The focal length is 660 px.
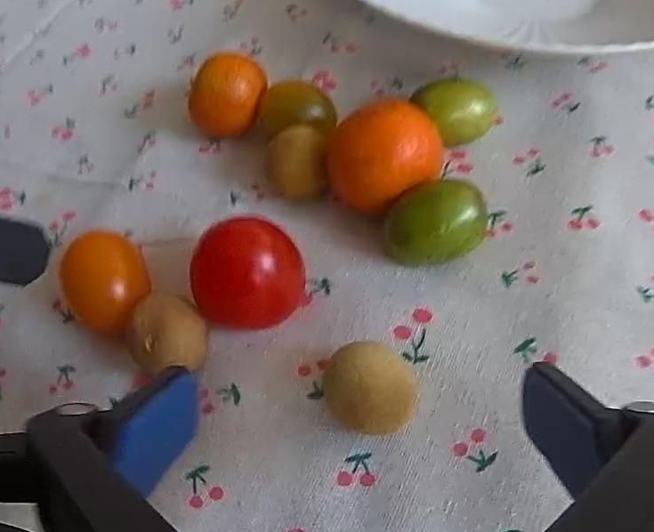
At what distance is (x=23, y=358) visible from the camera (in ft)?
0.734

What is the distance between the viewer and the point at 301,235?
241 millimetres

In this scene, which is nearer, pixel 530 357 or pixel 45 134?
pixel 530 357

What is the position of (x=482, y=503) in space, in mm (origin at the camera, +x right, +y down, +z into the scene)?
(42, 66, 172)

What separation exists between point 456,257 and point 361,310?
36 millimetres

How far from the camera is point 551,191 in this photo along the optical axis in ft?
0.770

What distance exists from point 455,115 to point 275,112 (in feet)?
0.232

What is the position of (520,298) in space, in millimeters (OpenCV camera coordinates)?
(63, 11, 209)

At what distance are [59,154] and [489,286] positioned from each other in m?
0.205

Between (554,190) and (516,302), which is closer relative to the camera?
(516,302)

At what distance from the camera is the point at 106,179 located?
0.903 ft

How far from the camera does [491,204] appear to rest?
239 mm

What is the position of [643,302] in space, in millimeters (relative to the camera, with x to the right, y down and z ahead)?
(103, 13, 200)

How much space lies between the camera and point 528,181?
241 millimetres

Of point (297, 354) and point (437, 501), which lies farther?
point (297, 354)

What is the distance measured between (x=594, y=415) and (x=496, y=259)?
0.125 metres

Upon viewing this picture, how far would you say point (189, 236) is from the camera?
0.809ft

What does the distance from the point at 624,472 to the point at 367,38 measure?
27.1cm

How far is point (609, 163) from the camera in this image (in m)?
0.238

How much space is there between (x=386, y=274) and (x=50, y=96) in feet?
0.705

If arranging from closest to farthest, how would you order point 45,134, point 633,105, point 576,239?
point 576,239, point 633,105, point 45,134

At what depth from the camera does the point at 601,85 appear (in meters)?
0.267

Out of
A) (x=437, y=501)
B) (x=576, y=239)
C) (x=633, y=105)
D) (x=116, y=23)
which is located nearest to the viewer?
(x=437, y=501)
